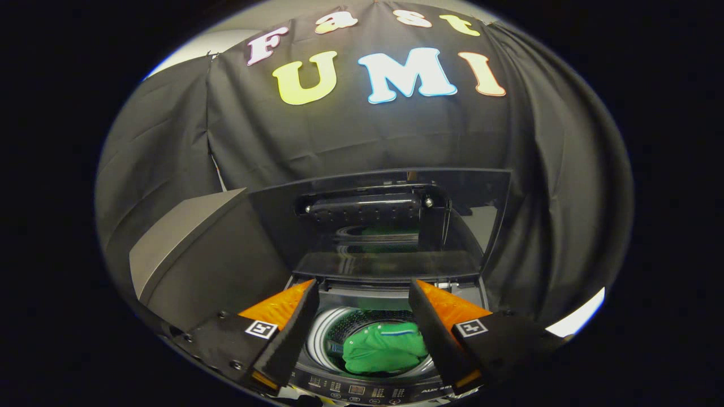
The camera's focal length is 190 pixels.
what depth is the lid at [379, 226] at
Options: 39.7 centimeters | 24.9 centimeters | 63.1 centimeters
Answer: 24.9 centimeters
What's the distance from my viewpoint to the spot at [373, 83]?
Options: 114.6 centimeters | 56.5 centimeters
Answer: 56.5 centimeters
Give the depth of the spot at [479, 177] relative to the camera.
Options: 5.8 centimeters | 19.5 centimeters | 35.8 centimeters | 10.7 centimeters
Answer: 19.5 centimeters
Can you see whether the spot at [524, 183] or the spot at [250, 206] is farther from the camera?
Options: the spot at [250, 206] | the spot at [524, 183]
Answer: the spot at [524, 183]
Has the spot at [289, 220] got more than 20 centimeters of space between it and the camera?
Options: Yes | No
Answer: Yes
what depth is the spot at [465, 203] at
Options: 21.9 centimeters | 11.7 centimeters | 6.3 centimeters | 40.8 centimeters
Answer: 21.9 centimeters
how far away is the lid at [379, 226] from the spot at [373, 83]
Options: 67.8 centimeters | 108.4 centimeters
Answer: 67.8 centimeters
distance from camera to the spot at [261, 262]?
Options: 11.9 centimeters | 46.7 centimeters | 29.6 centimeters | 18.7 centimeters
Answer: 29.6 centimeters
